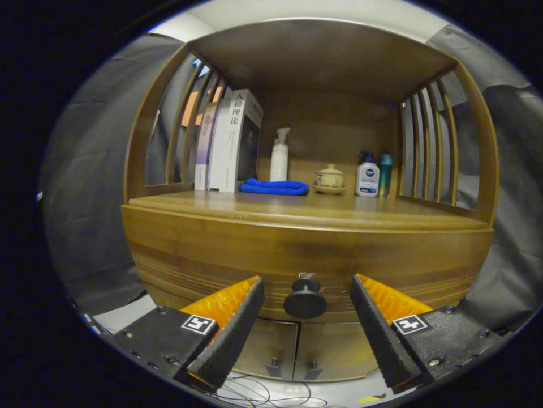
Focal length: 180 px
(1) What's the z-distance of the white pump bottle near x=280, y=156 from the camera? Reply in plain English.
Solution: The photo places the white pump bottle near x=280, y=156 at a depth of 47.4 centimetres.
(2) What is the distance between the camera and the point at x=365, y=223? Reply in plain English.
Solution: The camera sees the point at x=365, y=223 at a depth of 15.1 centimetres.
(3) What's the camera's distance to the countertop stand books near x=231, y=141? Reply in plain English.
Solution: The countertop stand books near x=231, y=141 appear at a camera distance of 37.0 centimetres.
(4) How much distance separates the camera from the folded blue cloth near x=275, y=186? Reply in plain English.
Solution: The distance between the lens and the folded blue cloth near x=275, y=186 is 37.4 centimetres.
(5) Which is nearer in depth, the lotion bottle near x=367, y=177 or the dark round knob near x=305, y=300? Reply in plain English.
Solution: Checking the lotion bottle near x=367, y=177 against the dark round knob near x=305, y=300, the one with less depth is the dark round knob.
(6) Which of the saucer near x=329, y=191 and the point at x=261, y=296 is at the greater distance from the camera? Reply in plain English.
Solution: Checking the saucer near x=329, y=191 against the point at x=261, y=296, the farther from the camera turns out to be the saucer near x=329, y=191.
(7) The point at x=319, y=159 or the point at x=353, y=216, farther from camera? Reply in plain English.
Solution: Of the point at x=319, y=159 and the point at x=353, y=216, the more distant from the viewpoint is the point at x=319, y=159.
